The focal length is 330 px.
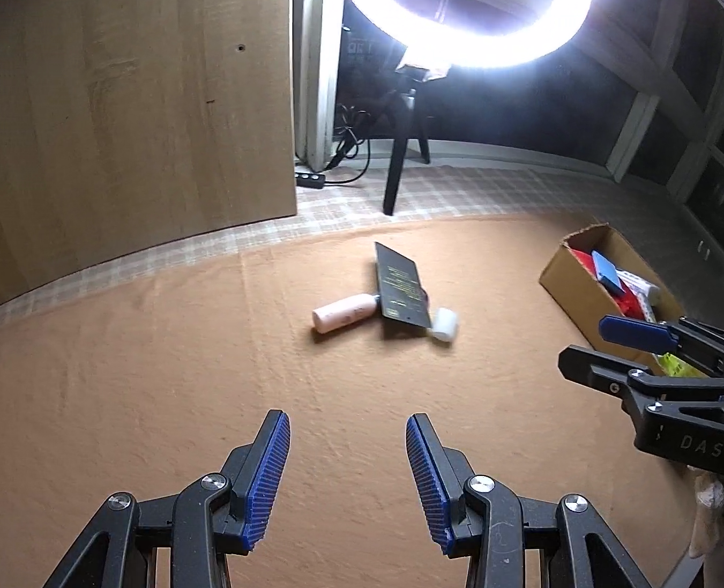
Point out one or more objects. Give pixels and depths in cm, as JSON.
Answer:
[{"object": "cardboard box", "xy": [568, 282], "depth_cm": 31.9}, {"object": "pink bottle", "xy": [344, 313], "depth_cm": 27.5}, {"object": "small white cylinder", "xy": [444, 324], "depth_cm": 28.7}, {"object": "dark flat card", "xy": [399, 288], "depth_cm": 30.5}]

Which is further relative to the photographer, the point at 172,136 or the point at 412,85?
the point at 412,85

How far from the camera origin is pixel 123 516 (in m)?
0.049

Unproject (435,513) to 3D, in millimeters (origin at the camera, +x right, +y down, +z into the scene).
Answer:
(20, 55, 69)

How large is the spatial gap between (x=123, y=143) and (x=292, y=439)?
0.332m

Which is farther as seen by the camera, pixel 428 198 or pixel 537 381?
pixel 428 198

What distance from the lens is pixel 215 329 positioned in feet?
0.885

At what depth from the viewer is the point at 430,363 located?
0.273 m

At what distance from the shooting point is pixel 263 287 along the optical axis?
0.307 meters

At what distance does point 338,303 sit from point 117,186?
276 mm

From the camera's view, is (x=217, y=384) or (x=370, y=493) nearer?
(x=370, y=493)

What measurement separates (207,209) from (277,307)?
0.156 m

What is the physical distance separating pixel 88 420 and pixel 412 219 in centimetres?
41.6

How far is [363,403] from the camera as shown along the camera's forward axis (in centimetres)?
24.2

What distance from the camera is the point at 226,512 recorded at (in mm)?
63

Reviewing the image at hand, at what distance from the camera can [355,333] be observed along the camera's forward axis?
0.931 ft

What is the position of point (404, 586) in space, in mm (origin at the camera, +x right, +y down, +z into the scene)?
(32, 192, 153)

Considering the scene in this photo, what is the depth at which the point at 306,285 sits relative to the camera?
0.313 meters
